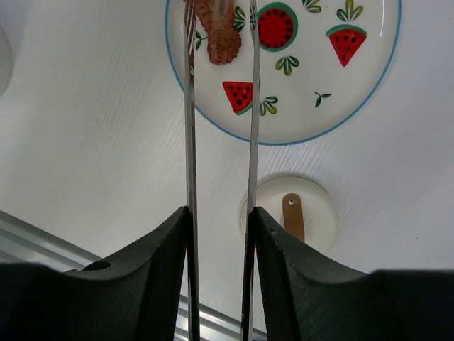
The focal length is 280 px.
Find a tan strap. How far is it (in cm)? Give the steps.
Position in the image: (292, 206)
Endpoints: (283, 218), (302, 216)
Apparent size = sqrt((302 - 283)^2 + (218 - 216)^2) = 19 px
Actual size ≈ 1.8 cm
Distance = focal length * actual size / apparent size = 280 * 1.8 / 19 = 26.5 cm
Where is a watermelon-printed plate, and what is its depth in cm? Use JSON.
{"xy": [327, 51], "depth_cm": 25.8}
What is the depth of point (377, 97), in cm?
27.4
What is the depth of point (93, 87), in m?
0.280
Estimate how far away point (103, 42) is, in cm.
26.7
